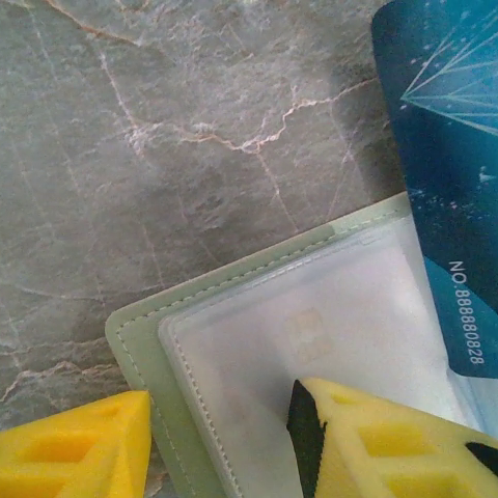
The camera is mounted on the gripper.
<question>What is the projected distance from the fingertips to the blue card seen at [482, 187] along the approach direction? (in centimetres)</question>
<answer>1.2 cm</answer>
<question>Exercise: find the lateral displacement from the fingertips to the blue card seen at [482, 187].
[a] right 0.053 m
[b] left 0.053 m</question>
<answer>a</answer>
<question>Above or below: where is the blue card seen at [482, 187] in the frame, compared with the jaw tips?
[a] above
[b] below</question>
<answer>a</answer>
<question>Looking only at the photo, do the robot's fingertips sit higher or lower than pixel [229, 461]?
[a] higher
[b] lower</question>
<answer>a</answer>
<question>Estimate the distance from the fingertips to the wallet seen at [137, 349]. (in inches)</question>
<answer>0.9 in</answer>
